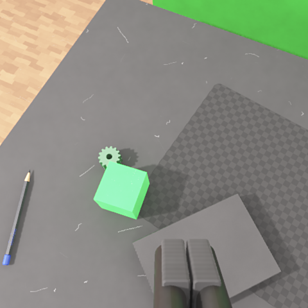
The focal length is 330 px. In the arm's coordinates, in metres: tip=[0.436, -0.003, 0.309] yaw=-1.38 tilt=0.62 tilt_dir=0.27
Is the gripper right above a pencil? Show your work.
Pencil: pixel (16, 221)
Going straight down, the gripper lands at: (177, 277)
Gap right in the picture ≈ -0.211 m
Gap up in the picture ≈ 0.069 m
Picture right, in the arm's axes = (cos(yaw), sin(yaw)) = (cos(-1.38), sin(-1.38)) = (0.190, -0.982)
Picture up, in the arm's axes = (-sin(yaw), cos(yaw)) = (0.982, 0.190)
Move = gap right × picture right + gap up × picture up = -0.211 × (0.190, -0.982) + 0.069 × (0.982, 0.190) = (0.028, 0.220) m
New position = tip + move = (0.436, -0.003) + (0.028, 0.220) = (0.464, 0.217) m
Length of the move = √(0.028² + 0.220²) = 0.222 m
Lined up (within 0.02 m)? 0.222 ≥ 0.02, so no
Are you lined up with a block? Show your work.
Block: pixel (122, 190)
Going straight down, the gripper lands at: (177, 277)
Gap right in the picture ≈ -0.066 m
Gap up in the picture ≈ 0.099 m
Picture right, in the arm's axes = (cos(yaw), sin(yaw)) = (cos(-1.38), sin(-1.38)) = (0.190, -0.982)
Picture up, in the arm's axes = (-sin(yaw), cos(yaw)) = (0.982, 0.190)
Move = gap right × picture right + gap up × picture up = -0.066 × (0.190, -0.982) + 0.099 × (0.982, 0.190) = (0.085, 0.084) m
New position = tip + move = (0.436, -0.003) + (0.085, 0.084) = (0.521, 0.081) m
Length of the move = √(0.085² + 0.084²) = 0.120 m
Lined up (within 0.02 m)? 0.120 ≥ 0.02, so no
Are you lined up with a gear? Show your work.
Gear: pixel (110, 156)
Going straight down, the gripper lands at: (177, 277)
Gap right in the picture ≈ -0.094 m
Gap up in the picture ≈ 0.159 m
Picture right, in the arm's axes = (cos(yaw), sin(yaw)) = (cos(-1.38), sin(-1.38)) = (0.190, -0.982)
Picture up, in the arm's axes = (-sin(yaw), cos(yaw)) = (0.982, 0.190)
Move = gap right × picture right + gap up × picture up = -0.094 × (0.190, -0.982) + 0.159 × (0.982, 0.190) = (0.138, 0.123) m
New position = tip + move = (0.436, -0.003) + (0.138, 0.123) = (0.574, 0.120) m
Length of the move = √(0.138² + 0.123²) = 0.185 m
Lined up (within 0.02 m)? 0.185 ≥ 0.02, so no
